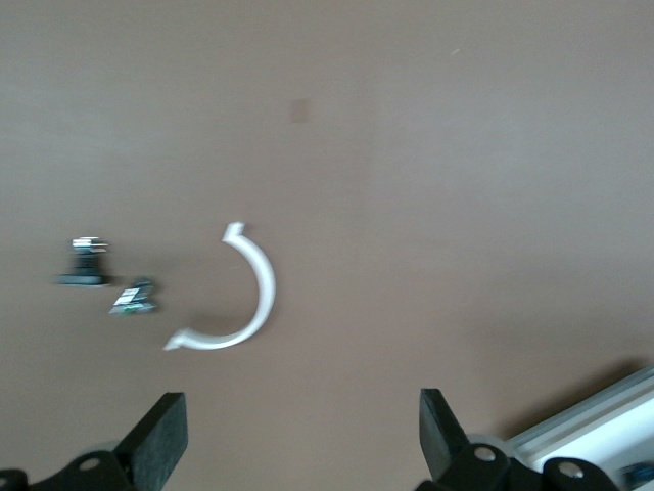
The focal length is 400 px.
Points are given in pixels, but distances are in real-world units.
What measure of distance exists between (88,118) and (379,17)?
39.5 centimetres

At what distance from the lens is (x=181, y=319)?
549mm

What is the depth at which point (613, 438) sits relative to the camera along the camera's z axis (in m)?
0.54

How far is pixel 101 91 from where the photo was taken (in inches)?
19.74

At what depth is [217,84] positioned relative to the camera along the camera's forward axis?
505 millimetres

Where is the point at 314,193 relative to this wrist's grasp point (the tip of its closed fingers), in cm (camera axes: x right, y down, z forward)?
(-1.1, -13.7, 36.6)

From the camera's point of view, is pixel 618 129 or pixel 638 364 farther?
pixel 638 364

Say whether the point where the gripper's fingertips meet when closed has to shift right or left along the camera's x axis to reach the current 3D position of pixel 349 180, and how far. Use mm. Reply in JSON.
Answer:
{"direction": "right", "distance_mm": 37}

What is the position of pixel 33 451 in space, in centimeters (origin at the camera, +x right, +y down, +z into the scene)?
(-43.1, 29.2, 57.1)

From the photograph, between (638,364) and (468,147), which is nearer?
(468,147)

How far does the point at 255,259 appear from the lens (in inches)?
20.97

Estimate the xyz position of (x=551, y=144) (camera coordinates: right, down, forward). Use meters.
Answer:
(0.298, -0.142, 0.530)

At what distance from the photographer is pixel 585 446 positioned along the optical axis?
1.785 ft

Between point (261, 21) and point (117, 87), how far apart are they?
20.2 centimetres

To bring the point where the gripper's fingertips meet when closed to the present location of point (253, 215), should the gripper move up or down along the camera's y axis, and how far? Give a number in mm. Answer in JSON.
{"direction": "up", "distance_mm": 109}

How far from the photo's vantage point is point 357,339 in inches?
22.15

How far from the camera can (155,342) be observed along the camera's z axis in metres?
0.55

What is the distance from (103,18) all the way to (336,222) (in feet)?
1.27

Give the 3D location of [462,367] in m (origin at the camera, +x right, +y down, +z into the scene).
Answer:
(0.192, 0.171, 0.574)

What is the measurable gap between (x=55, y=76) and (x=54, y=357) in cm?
37.7

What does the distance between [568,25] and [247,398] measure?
66.5 cm

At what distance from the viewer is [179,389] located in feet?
1.85

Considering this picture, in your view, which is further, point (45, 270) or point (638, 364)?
point (638, 364)

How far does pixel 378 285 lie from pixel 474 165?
20.8cm

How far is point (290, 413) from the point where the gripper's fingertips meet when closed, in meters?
0.45
